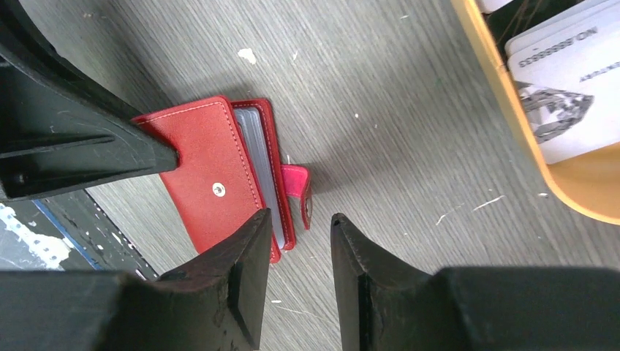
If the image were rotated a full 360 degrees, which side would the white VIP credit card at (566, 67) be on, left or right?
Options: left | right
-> right
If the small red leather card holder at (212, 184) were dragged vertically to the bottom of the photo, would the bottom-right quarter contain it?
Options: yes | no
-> no
